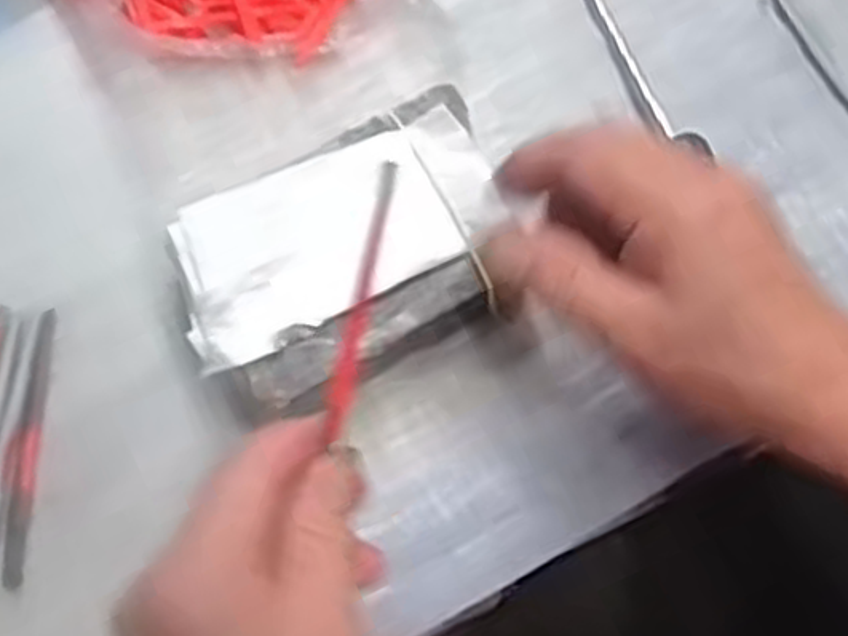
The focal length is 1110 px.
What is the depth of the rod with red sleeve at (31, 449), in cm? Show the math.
Edge pixels: (42, 312), (8, 591)
True span ~ 10.6 cm
Apparent span = sqrt((42 - 8)**2 + (591 - 312)**2) = 281 px
Distance = focal length * true span / apparent span = 1110 * 10.6 / 281 = 41.9 cm
